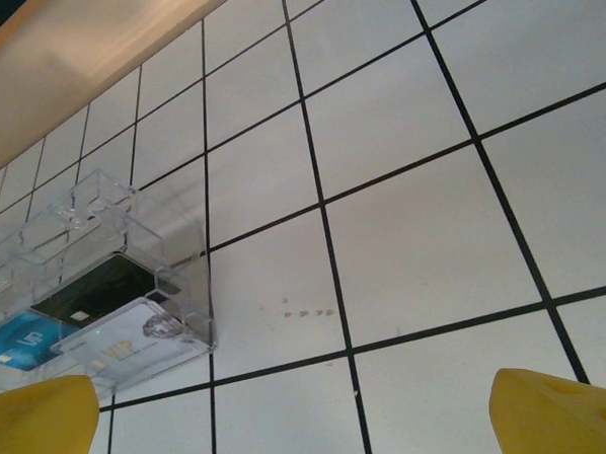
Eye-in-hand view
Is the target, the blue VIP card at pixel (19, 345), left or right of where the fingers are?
left
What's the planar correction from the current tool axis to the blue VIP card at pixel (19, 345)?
20.4cm to the left; 13.0cm down
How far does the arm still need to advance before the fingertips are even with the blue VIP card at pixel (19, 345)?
17.0cm
